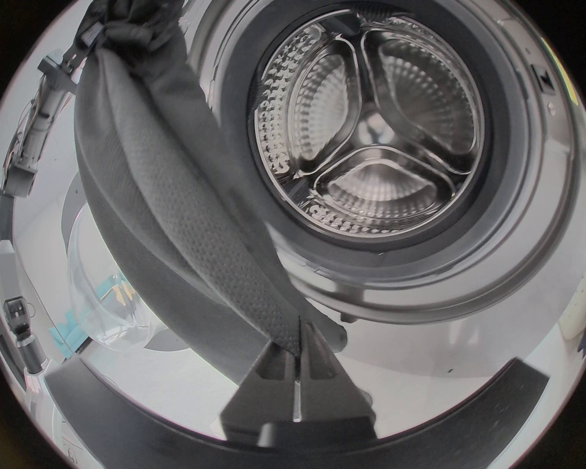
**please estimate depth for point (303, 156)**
45.9 cm

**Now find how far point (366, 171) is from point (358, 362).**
49.3 cm

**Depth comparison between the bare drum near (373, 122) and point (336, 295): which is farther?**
the bare drum near (373, 122)

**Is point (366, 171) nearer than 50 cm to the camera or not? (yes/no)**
yes

